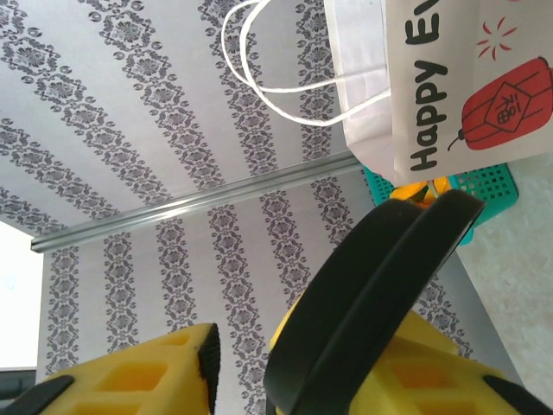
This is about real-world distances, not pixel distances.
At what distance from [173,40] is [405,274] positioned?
52.4 centimetres

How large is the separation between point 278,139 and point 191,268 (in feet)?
1.191

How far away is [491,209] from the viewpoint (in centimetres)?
46.9

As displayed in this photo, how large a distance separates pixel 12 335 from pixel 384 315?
2.445 meters

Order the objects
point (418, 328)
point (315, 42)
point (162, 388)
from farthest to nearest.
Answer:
1. point (315, 42)
2. point (418, 328)
3. point (162, 388)

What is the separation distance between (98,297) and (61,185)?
0.278 metres

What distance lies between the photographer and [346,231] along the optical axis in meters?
0.810

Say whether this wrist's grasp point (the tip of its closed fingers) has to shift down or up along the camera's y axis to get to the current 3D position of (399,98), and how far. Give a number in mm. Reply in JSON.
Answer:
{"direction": "up", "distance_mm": 101}

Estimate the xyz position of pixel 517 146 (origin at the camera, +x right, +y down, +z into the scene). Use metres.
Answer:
(0.157, -0.042, 0.219)

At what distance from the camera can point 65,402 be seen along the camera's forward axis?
0.057m

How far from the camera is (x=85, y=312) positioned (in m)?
0.788

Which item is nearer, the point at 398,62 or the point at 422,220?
the point at 422,220

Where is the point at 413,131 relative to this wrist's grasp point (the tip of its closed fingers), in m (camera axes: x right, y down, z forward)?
(0.083, -0.084, 0.113)

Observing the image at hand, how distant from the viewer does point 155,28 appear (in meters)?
0.463

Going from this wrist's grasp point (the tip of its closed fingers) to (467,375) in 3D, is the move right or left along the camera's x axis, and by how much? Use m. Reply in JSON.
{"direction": "right", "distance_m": 0.035}

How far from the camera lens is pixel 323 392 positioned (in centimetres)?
6.5

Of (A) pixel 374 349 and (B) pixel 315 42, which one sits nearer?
(A) pixel 374 349

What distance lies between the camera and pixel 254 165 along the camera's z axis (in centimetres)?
81.4

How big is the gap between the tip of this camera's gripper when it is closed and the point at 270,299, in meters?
0.686

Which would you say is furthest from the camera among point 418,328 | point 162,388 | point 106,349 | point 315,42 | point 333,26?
point 106,349

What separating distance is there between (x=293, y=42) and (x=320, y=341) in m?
0.555

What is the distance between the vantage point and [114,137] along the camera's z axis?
623 millimetres

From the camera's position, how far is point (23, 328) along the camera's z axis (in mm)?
1889

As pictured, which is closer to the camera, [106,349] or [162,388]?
[162,388]

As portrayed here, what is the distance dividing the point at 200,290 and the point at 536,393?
663 mm

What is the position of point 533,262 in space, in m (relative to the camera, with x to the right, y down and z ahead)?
(0.376, 0.075, 0.492)

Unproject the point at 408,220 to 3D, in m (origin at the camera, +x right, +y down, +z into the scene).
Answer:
(0.029, 0.002, 0.075)
